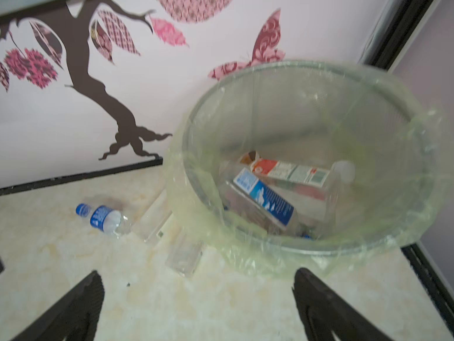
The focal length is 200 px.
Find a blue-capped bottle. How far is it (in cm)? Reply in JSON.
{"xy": [104, 218], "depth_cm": 46.9}
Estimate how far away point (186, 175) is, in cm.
21.9
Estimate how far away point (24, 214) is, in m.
0.592
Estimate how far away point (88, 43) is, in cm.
37.8
